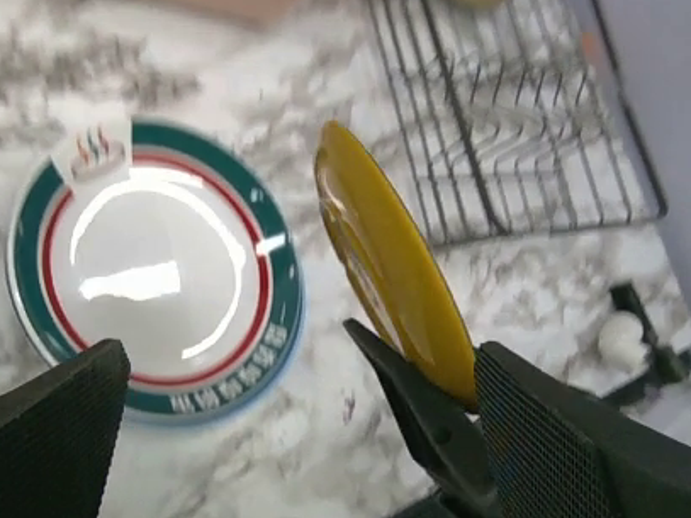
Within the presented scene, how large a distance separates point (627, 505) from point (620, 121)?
34.54 inches

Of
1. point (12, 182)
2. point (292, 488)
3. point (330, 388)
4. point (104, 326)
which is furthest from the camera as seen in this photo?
point (330, 388)

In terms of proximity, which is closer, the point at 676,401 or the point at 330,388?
the point at 330,388

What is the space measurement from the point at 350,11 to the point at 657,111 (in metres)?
0.42

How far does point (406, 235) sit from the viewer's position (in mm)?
250

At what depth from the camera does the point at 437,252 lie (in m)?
0.63

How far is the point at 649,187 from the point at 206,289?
2.067 ft

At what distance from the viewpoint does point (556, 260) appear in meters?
0.72

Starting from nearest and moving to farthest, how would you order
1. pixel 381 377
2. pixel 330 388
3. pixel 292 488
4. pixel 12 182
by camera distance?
1. pixel 381 377
2. pixel 12 182
3. pixel 292 488
4. pixel 330 388

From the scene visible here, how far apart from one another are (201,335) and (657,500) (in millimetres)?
406

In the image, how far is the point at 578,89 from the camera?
32.83 inches

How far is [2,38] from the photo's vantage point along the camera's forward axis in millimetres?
466

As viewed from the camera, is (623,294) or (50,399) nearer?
(50,399)

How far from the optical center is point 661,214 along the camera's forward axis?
0.84 metres

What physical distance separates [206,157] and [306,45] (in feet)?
0.66

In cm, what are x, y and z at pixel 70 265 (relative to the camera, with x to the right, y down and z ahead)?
(-16.9, 0.4, 40.4)

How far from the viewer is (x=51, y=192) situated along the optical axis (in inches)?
15.61

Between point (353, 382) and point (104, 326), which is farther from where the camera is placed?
point (353, 382)

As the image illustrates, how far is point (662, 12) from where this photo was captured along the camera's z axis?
80.6cm

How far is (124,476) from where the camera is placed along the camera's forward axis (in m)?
0.43

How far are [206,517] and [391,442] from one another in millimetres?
167

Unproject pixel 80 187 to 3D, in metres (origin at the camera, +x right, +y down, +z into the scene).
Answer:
(-0.167, -0.045, 0.416)

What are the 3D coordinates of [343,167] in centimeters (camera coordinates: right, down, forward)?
(-0.1, -3.6, 26.3)
